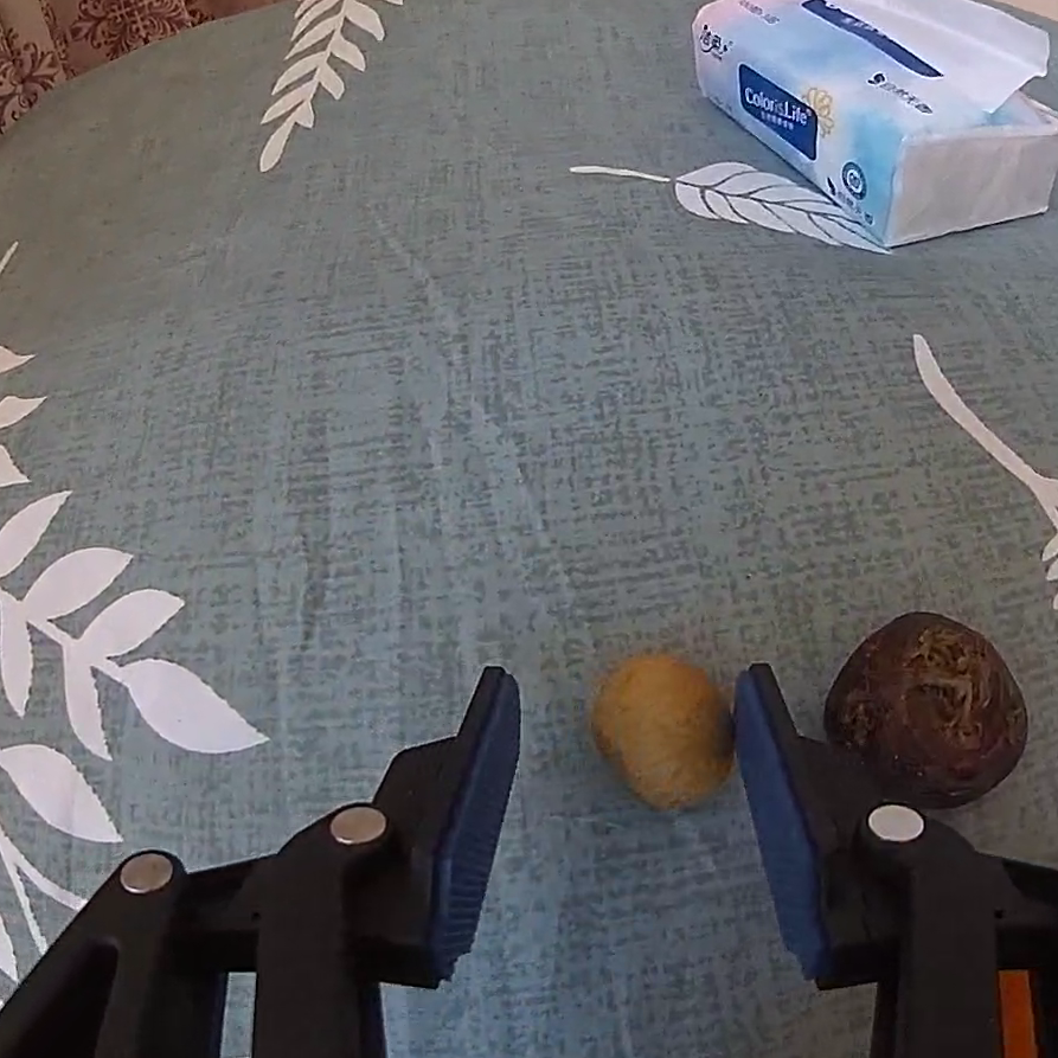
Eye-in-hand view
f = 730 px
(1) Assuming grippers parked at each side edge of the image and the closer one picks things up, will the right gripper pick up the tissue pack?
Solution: yes
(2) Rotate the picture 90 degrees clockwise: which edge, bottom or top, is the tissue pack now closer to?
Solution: bottom
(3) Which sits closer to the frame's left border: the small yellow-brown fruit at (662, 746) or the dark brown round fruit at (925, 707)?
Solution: the small yellow-brown fruit
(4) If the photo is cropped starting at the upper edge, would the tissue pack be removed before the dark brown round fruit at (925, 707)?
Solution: yes
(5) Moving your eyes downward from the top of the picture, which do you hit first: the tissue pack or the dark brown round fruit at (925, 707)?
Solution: the tissue pack
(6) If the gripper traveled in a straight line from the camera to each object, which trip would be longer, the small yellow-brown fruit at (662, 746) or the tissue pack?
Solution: the tissue pack
